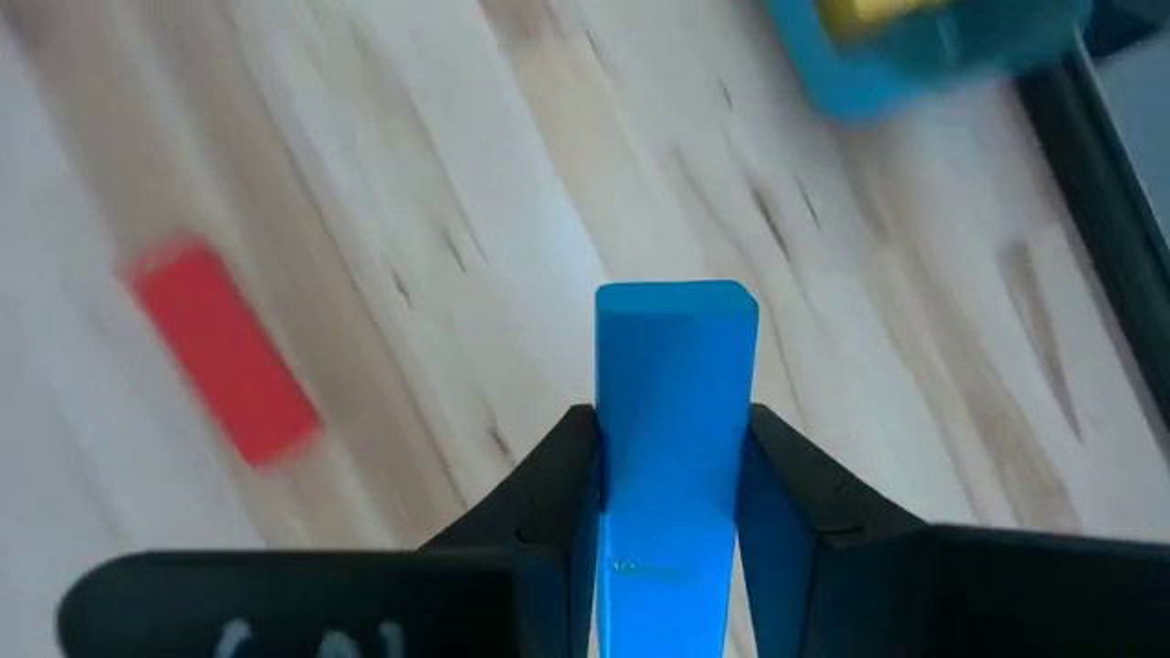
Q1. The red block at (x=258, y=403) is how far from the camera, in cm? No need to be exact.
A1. Roughly 23 cm.

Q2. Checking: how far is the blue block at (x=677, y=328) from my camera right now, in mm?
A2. Roughly 84 mm.

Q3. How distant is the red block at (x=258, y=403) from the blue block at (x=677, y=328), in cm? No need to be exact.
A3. Roughly 20 cm.

